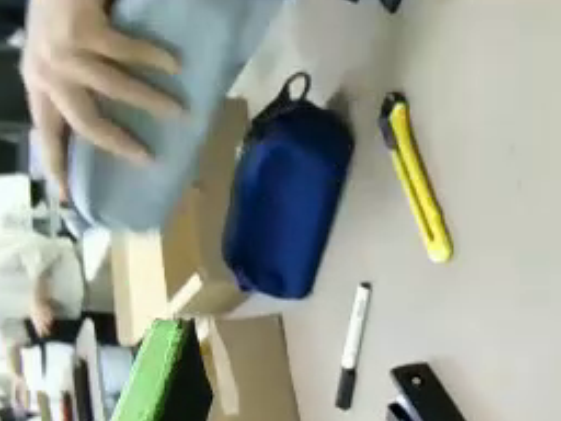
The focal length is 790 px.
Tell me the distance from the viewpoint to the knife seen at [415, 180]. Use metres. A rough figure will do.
Roughly 0.60 metres.
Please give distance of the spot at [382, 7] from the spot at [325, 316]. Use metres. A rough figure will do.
Roughly 0.32 metres.
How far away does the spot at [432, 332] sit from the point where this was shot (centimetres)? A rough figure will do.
Roughly 61 centimetres.
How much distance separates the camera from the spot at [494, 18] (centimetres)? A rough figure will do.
Roughly 51 centimetres.
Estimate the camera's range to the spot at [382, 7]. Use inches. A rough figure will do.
Roughly 25 inches.
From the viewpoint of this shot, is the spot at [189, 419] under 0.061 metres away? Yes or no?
No.
